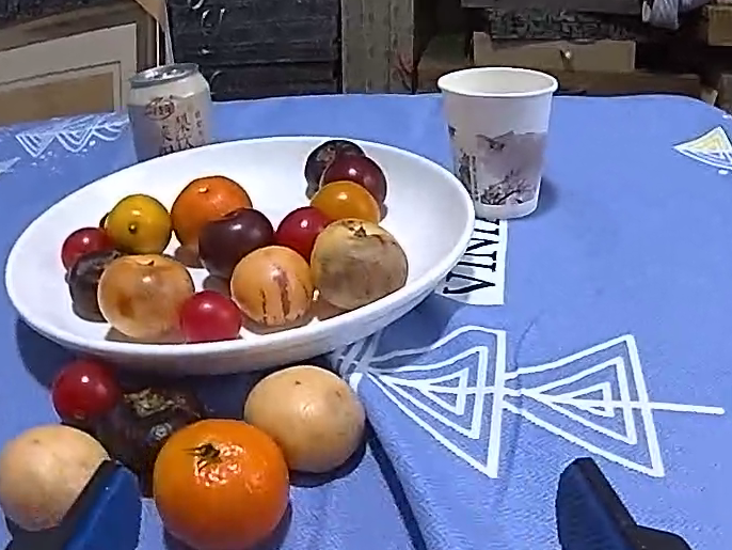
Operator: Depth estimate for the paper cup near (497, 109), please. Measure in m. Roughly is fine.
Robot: Roughly 0.36 m.
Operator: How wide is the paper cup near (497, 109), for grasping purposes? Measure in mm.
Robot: Roughly 58 mm.
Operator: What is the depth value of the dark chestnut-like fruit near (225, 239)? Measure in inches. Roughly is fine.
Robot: Roughly 13 in.
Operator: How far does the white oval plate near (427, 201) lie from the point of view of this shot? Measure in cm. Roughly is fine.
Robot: Roughly 38 cm.
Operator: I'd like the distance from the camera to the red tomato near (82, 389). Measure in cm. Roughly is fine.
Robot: Roughly 25 cm.
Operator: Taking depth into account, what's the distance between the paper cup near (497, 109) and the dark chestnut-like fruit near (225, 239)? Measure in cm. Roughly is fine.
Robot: Roughly 17 cm.
